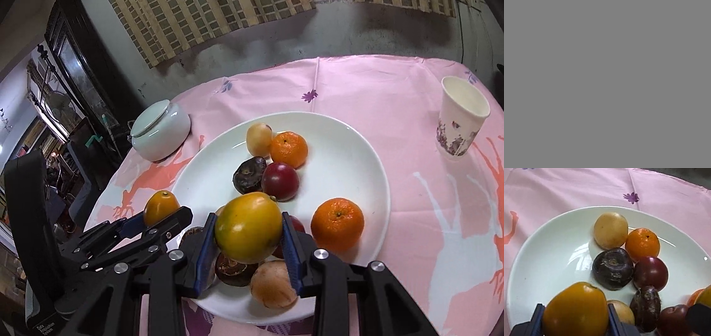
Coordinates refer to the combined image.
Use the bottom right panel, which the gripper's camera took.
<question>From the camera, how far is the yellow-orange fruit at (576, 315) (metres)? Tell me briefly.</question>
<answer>0.091 m, roughly.</answer>
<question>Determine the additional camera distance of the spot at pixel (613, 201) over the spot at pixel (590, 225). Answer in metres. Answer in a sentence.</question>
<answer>Depth difference is 0.071 m.</answer>
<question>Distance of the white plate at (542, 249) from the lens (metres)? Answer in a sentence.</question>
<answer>I'd estimate 0.198 m.</answer>
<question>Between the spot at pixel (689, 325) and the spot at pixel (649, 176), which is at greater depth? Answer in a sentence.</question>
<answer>My answer is the spot at pixel (649, 176).</answer>
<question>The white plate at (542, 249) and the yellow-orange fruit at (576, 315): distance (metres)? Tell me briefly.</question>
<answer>Somewhere around 0.125 m.</answer>
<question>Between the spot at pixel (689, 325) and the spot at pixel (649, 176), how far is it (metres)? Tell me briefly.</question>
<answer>About 0.402 m.</answer>
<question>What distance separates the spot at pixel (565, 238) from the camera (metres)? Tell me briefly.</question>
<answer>Around 0.222 m.</answer>
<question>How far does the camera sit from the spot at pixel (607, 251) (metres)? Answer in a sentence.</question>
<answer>I'd say 0.211 m.</answer>
